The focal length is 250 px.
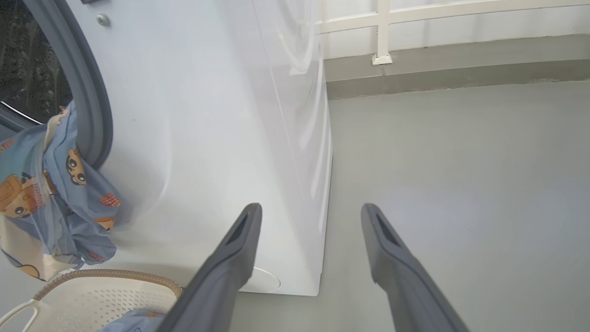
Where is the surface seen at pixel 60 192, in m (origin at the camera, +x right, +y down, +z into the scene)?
(-0.252, 0.028, 0.270)

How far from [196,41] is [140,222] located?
0.257 metres

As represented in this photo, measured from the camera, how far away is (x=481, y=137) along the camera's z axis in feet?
2.061

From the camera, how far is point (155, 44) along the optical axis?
0.158 metres

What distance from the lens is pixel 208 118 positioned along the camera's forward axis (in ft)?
0.624

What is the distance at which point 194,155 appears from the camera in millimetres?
220

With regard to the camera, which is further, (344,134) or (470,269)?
(344,134)

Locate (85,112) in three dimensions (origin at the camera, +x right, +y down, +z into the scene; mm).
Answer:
(-188, -48, 228)

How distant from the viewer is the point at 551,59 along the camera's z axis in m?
0.732

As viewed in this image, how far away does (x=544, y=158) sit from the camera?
535mm

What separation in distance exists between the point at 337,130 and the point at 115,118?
0.620 meters

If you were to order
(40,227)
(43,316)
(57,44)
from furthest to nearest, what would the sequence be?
(43,316) → (40,227) → (57,44)

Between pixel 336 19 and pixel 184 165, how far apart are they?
804 millimetres

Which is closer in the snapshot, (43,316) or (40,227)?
(40,227)

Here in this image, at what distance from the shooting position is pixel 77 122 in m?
0.239

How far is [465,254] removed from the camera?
16.55 inches

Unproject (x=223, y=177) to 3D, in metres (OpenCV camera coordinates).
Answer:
(-0.065, 0.011, 0.234)

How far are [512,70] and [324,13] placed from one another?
630mm

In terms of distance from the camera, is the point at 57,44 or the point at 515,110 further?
the point at 515,110

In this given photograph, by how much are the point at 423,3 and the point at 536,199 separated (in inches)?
27.10

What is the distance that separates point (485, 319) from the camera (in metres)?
0.344

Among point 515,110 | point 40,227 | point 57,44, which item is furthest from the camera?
point 515,110

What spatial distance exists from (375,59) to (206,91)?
0.852 m
